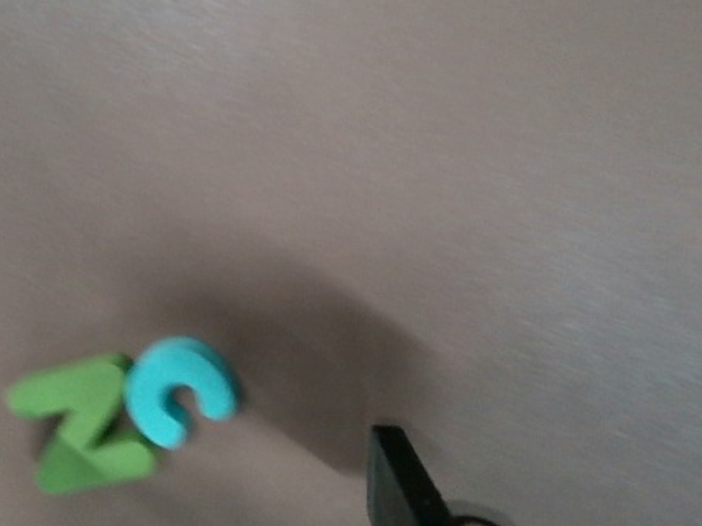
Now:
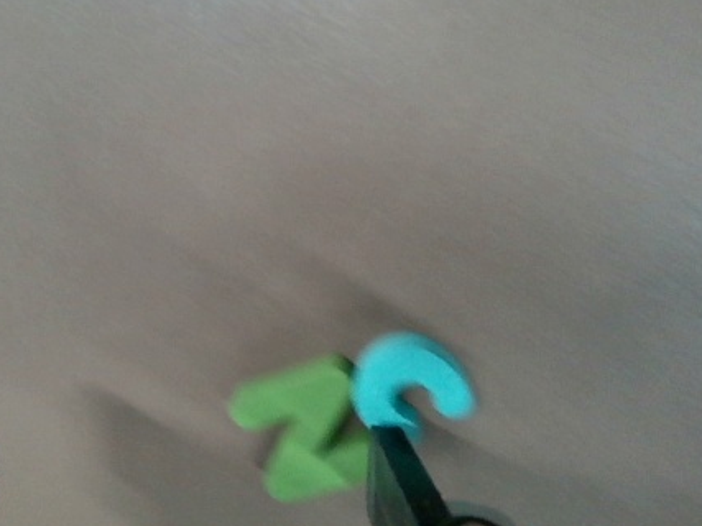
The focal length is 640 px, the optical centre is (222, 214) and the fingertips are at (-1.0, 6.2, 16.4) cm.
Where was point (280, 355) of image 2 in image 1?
[67, 350]
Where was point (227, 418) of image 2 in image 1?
[7, 408]
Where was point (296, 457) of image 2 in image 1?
[68, 451]
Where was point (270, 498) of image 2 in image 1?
[38, 491]
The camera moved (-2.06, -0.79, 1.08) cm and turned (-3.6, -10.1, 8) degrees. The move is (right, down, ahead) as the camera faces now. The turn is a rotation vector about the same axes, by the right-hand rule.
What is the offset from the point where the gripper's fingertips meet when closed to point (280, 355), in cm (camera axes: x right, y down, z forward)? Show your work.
Match in image 1: (67, 350)
Lens distortion: small
With the camera's turn undone = (67, 350) rotated by (3.6, 10.1, -8) degrees = (200, 318)
Shift in x = 200 - 280 = -80 px
Pixels from centre = 200 - 222 = -22 px
Depth = (focal length * move right - pixels from centre * move ahead) / shift = (640 * (-2.06) - (-22) * 1.08) / (-80) = (-1318.4 - (-23.76)) / (-80) = -1294.64 / (-80) = 16.2 cm
Right of the camera = (x - centre x) * depth / focal length = (280 - 222) * 16.2 / 640 = 1.5 cm
Down from the camera = (y - centre y) * depth / focal length = (355 - 214) * 16.2 / 640 = 3.6 cm
Offset = (right, down, depth) - fingertips = (1.5, 3.6, 16.2) - (-1.0, 6.2, 16.4) = (2.5, -2.6, -0.2) cm
Between the fingers? no
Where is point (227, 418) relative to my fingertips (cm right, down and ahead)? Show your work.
Match in image 1: (7, 408)
Lens distortion: small
With the camera's turn undone = (7, 408) rotated by (3.6, 10.1, -8) degrees = (153, 377)
Shift in x = 153 - 227 = -74 px
Pixels from centre = 153 - 222 = -69 px
Depth = (focal length * move right - pixels from centre * move ahead) / shift = (640 * (-2.06) - (-69) * 1.08) / (-74) = (-1318.4 - (-74.52)) / (-74) = -1243.88 / (-74) = 16.8 cm
Right of the camera = (x - centre x) * depth / focal length = (227 - 222) * 16.8 / 640 = 0.1 cm
Down from the camera = (y - centre y) * depth / focal length = (418 - 214) * 16.8 / 640 = 5.4 cm
Offset = (right, down, depth) - fingertips = (0.1, 5.4, 16.8) - (-1.0, 6.2, 16.4) = (1.1, -0.8, 0.4) cm
Between the fingers? maybe
